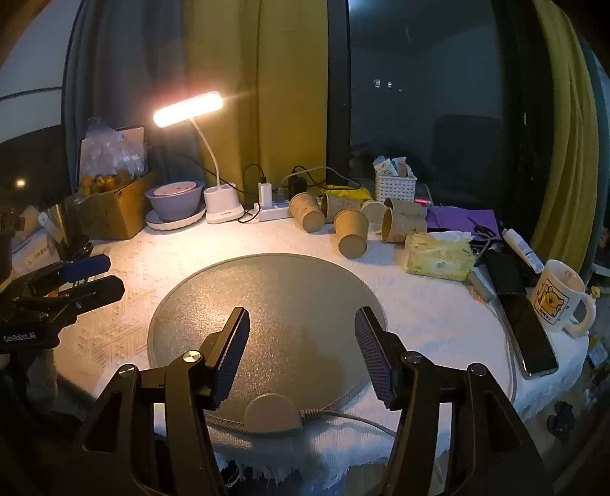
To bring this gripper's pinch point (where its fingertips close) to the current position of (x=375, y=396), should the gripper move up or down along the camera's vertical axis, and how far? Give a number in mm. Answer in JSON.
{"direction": "down", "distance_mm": 106}

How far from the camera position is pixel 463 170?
71.7 cm

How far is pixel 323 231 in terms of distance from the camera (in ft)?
1.705

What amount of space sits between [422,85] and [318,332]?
0.786 metres

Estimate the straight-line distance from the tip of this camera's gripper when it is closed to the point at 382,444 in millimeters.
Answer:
149

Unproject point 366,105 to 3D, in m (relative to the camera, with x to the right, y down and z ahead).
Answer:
(0.187, -0.415, 0.569)

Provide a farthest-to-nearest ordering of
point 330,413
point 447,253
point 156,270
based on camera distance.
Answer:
1. point 156,270
2. point 447,253
3. point 330,413

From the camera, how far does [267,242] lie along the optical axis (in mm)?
478

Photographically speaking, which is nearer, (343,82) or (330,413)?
(330,413)

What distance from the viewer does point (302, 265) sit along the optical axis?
1.285 ft

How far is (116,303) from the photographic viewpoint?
0.286 meters

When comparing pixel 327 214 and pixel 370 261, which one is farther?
pixel 327 214

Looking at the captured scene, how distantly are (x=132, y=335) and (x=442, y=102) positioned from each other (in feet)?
3.288

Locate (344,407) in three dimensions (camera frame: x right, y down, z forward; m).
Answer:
(0.039, 0.147, 0.180)

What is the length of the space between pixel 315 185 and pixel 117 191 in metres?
0.513

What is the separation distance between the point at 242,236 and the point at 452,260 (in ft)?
1.365

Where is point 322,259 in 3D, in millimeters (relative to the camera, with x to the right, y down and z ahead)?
(35, 17, 407)

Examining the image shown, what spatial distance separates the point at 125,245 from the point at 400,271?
601 millimetres

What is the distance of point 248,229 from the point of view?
20.99 inches

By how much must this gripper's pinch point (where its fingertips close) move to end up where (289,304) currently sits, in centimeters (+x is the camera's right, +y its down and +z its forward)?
(-1.9, 3.7, 18.0)

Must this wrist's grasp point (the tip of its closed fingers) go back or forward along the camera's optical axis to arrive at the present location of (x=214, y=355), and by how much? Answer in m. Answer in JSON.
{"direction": "back", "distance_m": 0.053}

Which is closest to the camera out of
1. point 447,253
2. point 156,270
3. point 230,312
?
point 230,312

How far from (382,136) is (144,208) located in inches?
28.35

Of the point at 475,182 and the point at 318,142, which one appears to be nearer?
the point at 318,142

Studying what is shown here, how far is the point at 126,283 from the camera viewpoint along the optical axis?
33.2 cm

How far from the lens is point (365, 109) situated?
574 millimetres

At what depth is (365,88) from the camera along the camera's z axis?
54.1 cm
